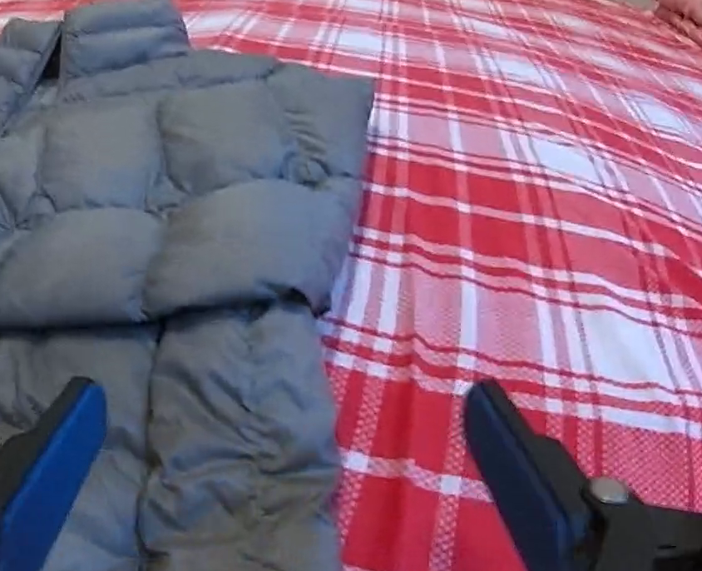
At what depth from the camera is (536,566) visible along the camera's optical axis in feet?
0.24

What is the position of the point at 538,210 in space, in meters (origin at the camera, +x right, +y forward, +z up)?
(0.114, 0.290, 0.043)

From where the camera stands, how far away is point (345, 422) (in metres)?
0.18

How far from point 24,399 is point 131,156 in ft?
0.47

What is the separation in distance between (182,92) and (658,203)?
329 mm

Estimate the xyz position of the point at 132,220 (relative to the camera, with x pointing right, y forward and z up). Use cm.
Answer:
(-9.1, 19.8, 2.6)

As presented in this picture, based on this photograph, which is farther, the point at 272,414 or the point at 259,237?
the point at 259,237

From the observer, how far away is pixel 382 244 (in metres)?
0.26

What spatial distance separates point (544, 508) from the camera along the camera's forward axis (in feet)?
0.24

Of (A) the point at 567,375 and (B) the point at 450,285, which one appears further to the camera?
(B) the point at 450,285

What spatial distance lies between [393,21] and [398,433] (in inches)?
20.37

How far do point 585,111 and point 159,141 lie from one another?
366 mm

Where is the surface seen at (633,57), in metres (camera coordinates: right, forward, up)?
(0.417, 0.594, 0.310)

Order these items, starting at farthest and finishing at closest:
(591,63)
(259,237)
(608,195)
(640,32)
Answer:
(640,32)
(591,63)
(608,195)
(259,237)

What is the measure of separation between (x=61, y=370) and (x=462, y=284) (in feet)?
0.58

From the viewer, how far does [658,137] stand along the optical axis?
15.72 inches

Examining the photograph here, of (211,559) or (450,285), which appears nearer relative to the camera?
(211,559)

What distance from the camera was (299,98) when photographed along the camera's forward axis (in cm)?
28.1

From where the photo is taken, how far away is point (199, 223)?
0.20m

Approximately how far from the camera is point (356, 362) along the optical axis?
20.2 cm

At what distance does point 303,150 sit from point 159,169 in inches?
2.96

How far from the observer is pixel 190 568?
0.12 metres

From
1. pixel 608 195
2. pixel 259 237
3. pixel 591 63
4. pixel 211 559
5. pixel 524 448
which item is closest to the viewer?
pixel 524 448
